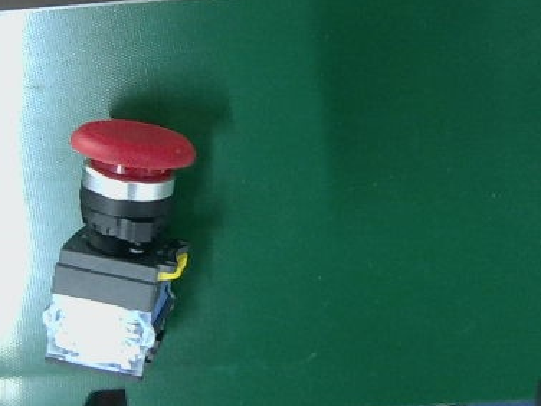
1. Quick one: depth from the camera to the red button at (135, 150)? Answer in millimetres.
203 mm
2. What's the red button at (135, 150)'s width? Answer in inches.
0.7 in
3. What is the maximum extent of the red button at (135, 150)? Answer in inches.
1.4 in
